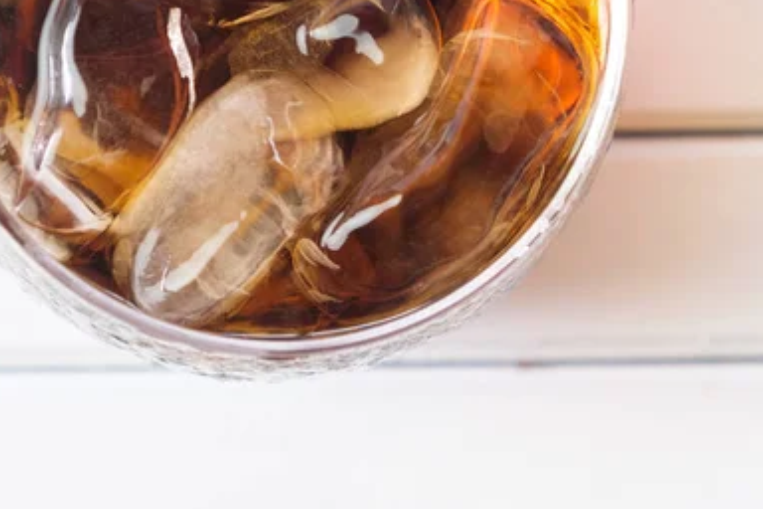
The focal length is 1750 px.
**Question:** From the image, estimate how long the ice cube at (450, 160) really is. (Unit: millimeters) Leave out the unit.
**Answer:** 42

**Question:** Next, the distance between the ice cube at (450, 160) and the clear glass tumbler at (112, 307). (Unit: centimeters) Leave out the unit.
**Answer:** 4.2

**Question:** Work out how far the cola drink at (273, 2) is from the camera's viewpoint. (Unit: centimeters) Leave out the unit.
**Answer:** 21.4

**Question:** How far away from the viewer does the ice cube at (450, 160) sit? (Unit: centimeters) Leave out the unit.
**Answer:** 20.7

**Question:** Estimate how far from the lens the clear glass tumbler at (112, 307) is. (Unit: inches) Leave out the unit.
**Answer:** 7.7

